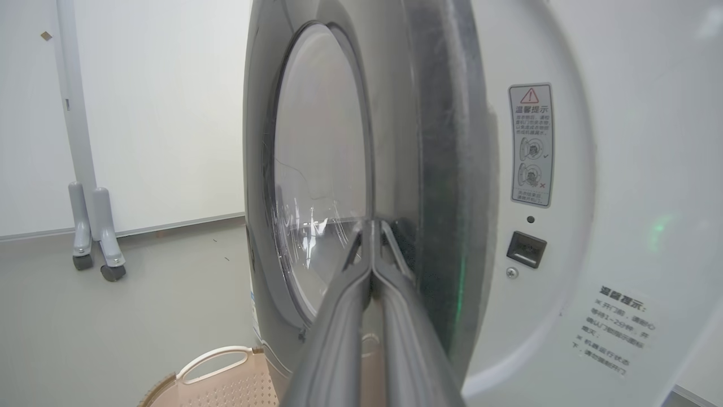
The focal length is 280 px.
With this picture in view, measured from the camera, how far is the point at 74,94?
756 mm

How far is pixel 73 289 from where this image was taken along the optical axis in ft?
2.378

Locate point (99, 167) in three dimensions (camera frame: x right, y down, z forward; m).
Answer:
(-0.803, -0.181, 0.821)

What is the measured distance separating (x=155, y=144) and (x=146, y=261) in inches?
15.49

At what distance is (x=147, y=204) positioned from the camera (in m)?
0.944

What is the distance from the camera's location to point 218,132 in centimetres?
104.2

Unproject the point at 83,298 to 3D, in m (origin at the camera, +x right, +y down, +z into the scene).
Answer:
(-0.732, 0.192, 0.699)

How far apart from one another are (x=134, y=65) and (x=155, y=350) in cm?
85.0

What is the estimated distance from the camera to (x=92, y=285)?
2.476 ft

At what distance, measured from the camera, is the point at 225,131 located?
105.9cm

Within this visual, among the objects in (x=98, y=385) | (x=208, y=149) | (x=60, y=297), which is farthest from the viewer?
(x=208, y=149)

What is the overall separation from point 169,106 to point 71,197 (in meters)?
0.405

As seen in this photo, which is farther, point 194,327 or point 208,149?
point 208,149

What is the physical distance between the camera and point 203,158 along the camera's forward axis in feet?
3.374

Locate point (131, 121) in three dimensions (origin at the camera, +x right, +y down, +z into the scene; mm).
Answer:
(-730, -332, 856)

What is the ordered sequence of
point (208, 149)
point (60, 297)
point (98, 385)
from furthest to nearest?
point (208, 149)
point (60, 297)
point (98, 385)

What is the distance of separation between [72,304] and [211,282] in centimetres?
32.6

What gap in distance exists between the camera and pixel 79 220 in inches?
31.85

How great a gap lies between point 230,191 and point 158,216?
26.7 centimetres

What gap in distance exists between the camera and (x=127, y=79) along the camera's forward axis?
83.0cm

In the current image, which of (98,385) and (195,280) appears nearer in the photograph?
(98,385)

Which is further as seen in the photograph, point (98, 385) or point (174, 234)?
point (174, 234)

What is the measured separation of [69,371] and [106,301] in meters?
0.243
